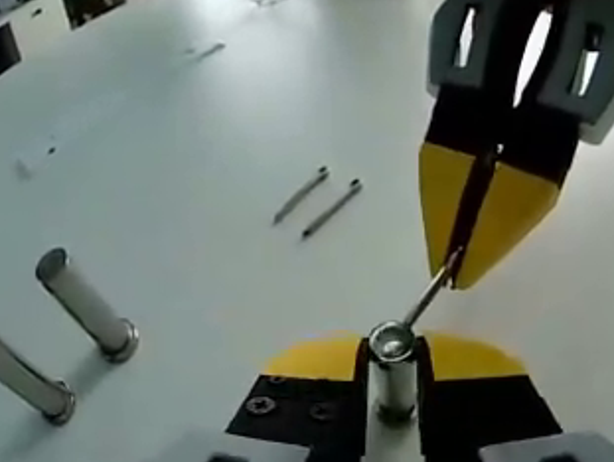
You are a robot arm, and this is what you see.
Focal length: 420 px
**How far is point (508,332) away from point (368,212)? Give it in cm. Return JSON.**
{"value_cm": 10.8}

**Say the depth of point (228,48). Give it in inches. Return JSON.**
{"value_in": 18.9}

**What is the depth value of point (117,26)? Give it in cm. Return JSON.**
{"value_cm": 70.6}

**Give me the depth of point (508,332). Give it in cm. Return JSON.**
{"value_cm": 17.3}

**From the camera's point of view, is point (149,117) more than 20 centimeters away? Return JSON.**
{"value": true}

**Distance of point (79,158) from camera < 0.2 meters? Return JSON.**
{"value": false}

